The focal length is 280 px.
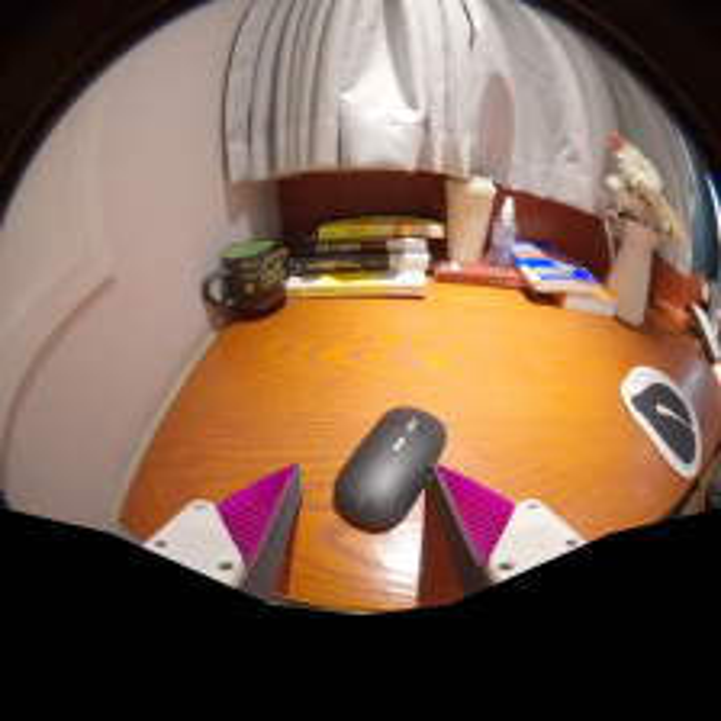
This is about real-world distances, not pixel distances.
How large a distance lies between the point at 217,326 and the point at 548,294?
567 mm

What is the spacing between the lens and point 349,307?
1.311 ft

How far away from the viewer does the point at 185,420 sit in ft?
0.818

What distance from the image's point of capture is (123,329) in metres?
0.194

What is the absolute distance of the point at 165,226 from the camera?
9.07 inches

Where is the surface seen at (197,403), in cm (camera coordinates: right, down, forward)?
(-17.7, 4.8, 26.6)

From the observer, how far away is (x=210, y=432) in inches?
9.37

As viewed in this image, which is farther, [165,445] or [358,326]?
[358,326]

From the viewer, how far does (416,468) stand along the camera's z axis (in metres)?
0.182

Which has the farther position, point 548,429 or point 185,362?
point 185,362

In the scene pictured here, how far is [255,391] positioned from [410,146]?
34.1cm

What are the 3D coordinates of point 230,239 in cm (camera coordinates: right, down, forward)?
(-20.3, -18.6, 37.5)

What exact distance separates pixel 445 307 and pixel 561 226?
1.424 feet

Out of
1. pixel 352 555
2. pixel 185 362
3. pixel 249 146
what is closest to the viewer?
pixel 352 555

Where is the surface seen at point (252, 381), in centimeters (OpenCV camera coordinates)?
(-11.8, 2.4, 29.0)

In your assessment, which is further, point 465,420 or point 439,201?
point 439,201

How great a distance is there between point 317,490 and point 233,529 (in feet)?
0.391

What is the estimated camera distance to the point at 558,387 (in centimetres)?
26.0

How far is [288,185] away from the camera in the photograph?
50.3 centimetres

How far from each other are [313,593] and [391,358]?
9.57 inches

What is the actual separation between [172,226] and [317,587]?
372mm

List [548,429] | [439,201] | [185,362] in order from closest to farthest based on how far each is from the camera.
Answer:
[548,429] < [185,362] < [439,201]

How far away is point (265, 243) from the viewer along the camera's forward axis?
363mm
